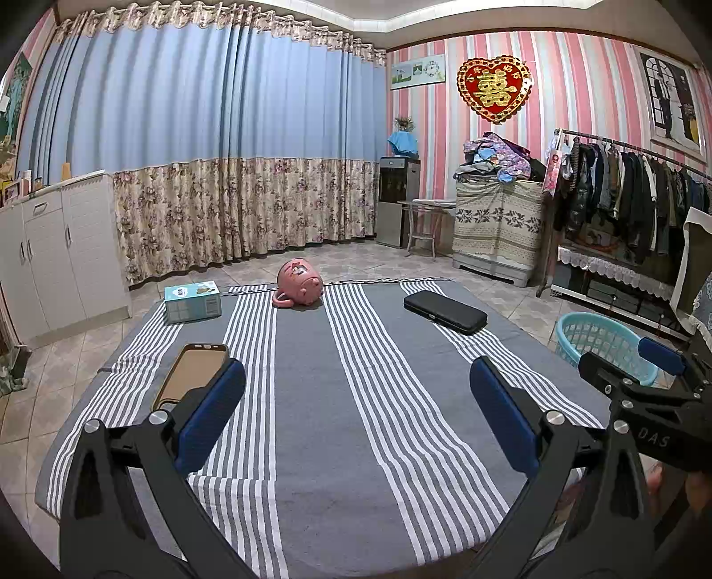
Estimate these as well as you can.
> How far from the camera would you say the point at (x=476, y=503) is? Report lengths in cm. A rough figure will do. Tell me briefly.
From the lens, the point at (x=476, y=503) is about 15 cm away.
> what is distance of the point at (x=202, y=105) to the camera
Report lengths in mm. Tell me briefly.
Seen from the camera, the point at (x=202, y=105) lies at a depth of 1667 mm.
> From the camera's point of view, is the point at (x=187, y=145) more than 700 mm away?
Yep.
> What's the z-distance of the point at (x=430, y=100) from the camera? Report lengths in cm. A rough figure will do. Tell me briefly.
Measured from the camera, the point at (x=430, y=100) is 254 cm away.
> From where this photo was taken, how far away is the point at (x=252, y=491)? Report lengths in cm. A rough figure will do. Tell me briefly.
In camera coordinates, the point at (x=252, y=491) has a depth of 16 cm.
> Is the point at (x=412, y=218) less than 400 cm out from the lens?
Yep.
